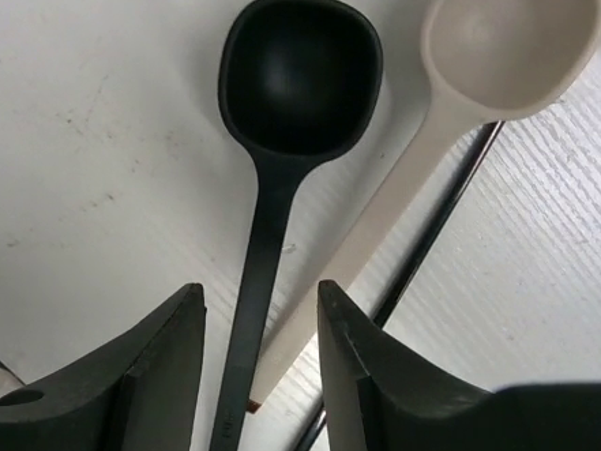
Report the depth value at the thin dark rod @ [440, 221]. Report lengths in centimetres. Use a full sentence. The thin dark rod @ [440, 221] lies at roughly 18.6 centimetres from the camera.
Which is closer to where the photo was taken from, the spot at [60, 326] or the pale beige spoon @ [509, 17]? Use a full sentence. Of the two, the spot at [60, 326] and the pale beige spoon @ [509, 17], the one nearest the camera is the pale beige spoon @ [509, 17].
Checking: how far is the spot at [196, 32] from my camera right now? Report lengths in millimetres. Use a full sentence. The estimated depth of the spot at [196, 32] from the camera is 173 millimetres.
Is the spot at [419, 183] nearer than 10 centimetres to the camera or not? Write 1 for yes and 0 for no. 0
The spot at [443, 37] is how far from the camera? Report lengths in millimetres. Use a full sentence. The distance between the lens and the spot at [443, 37] is 168 millimetres.
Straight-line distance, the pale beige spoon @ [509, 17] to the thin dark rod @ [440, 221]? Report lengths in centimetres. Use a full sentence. Measured point to point, the pale beige spoon @ [509, 17] and the thin dark rod @ [440, 221] are 6.7 centimetres apart.
